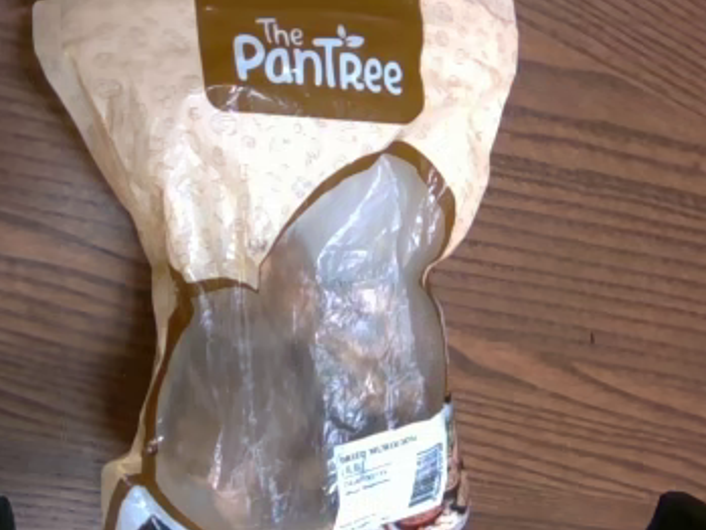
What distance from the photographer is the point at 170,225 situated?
172mm

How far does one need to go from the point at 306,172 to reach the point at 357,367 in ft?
0.20

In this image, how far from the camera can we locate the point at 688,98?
0.30m

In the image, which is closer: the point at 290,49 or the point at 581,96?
the point at 290,49

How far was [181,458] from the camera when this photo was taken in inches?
7.21

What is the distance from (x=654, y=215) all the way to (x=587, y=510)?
14.0 cm

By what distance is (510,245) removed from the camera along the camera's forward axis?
0.27 metres

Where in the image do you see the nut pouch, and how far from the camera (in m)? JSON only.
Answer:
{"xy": [302, 270], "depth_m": 0.193}

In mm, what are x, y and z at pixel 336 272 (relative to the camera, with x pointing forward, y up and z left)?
(198, -2, 5)

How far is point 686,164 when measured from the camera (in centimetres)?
30.3

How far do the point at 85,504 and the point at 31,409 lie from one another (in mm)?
39

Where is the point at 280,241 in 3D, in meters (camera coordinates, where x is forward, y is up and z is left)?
(0.188, 0.007, 0.021)

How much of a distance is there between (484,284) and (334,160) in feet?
0.34

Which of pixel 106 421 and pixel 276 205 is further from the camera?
pixel 106 421

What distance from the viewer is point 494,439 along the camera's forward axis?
0.28 meters

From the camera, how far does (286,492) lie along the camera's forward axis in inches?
7.72

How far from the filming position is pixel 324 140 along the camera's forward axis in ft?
0.62

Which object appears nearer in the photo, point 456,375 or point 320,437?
point 320,437
